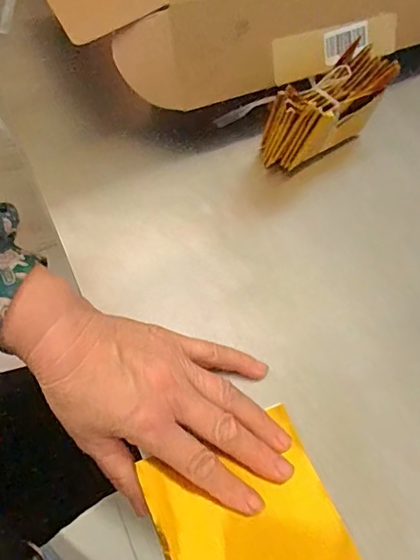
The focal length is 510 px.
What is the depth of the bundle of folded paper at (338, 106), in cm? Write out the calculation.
Edge pixels: (260, 153), (398, 62)
True size ~ 14.5 cm
Size in pixels = sqrt((398 - 260)**2 + (153 - 62)**2) = 165 px
Distance = focal length * true size / size in pixels = 510 * 14.5 / 165 = 44.8 cm
